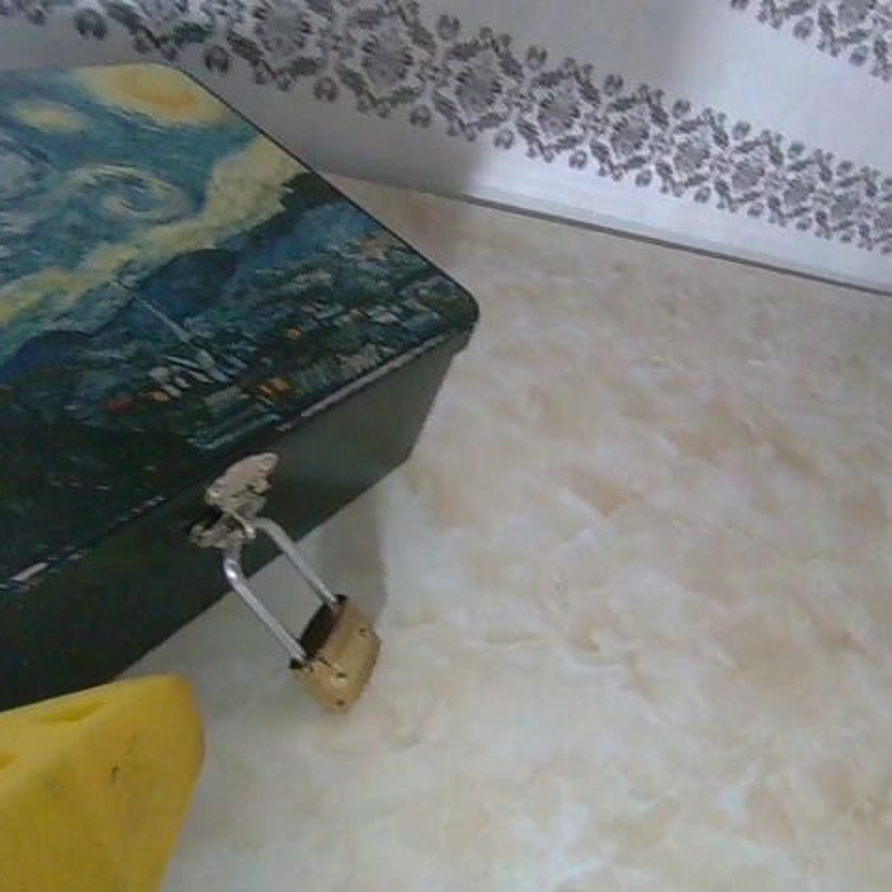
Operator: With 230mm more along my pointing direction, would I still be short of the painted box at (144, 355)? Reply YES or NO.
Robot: NO
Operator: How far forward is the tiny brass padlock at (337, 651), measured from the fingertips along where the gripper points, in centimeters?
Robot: The tiny brass padlock at (337, 651): 11.3cm.
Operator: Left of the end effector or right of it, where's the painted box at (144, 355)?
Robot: Left.
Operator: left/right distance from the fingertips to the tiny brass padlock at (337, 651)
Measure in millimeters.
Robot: 72mm left.
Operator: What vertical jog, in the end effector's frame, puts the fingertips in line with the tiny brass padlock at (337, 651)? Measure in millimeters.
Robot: The gripper should go 88mm down.
